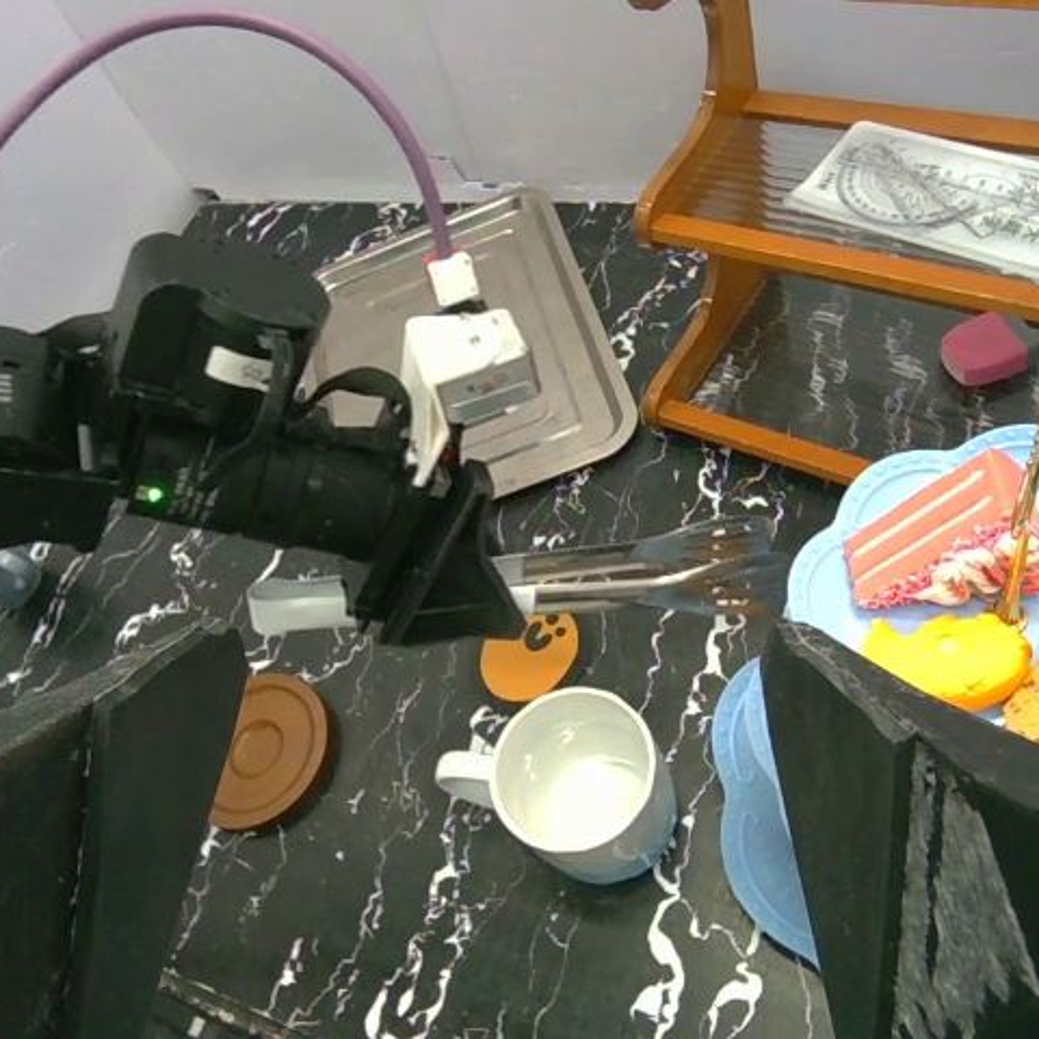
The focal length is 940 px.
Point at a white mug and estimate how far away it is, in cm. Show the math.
Location: (572, 778)
Edge pixels: (507, 727), (669, 840)
Size in the image = sqrt((669 - 507)^2 + (840 - 727)^2) = 198 px
Actual size: about 10.6 cm
Depth = focal length * actual size / size in the image = 940 * 10.6 / 198 = 50.3 cm
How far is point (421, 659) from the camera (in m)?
0.650
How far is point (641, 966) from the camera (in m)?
0.503
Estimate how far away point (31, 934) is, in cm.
8.8
